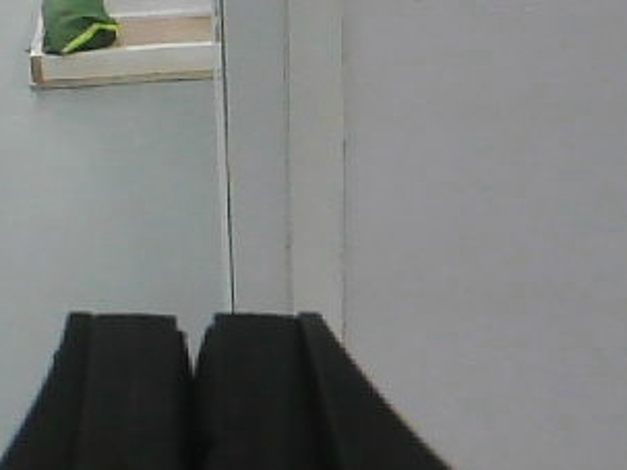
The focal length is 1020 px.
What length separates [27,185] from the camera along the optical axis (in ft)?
7.143

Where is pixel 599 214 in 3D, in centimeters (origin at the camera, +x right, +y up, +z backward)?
(15.2, 1.3, -58.4)

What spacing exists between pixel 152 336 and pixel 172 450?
0.019m

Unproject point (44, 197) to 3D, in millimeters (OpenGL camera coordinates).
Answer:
(-563, 75, -2121)

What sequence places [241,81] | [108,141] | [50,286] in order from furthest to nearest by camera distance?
[108,141] → [50,286] → [241,81]

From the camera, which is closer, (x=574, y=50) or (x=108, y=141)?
(x=574, y=50)

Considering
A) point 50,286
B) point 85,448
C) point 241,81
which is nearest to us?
point 85,448

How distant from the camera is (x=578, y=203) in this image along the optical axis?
0.579m

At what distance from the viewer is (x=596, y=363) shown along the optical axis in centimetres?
63.1

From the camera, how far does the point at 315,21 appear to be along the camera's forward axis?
19.22 inches

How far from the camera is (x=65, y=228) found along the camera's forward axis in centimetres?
201.1

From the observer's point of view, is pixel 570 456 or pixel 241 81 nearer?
pixel 241 81

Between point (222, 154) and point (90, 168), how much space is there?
1792 millimetres

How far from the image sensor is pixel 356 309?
23.12 inches

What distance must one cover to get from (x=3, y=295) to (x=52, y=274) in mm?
102

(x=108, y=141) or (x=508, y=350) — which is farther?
(x=108, y=141)

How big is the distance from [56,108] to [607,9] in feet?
7.100

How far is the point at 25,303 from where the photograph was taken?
1.795m

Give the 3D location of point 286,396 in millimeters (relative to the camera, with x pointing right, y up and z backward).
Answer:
(-3, -15, -100)

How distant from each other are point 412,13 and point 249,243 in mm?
144

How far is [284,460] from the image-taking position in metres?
0.092

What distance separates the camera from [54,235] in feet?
6.523
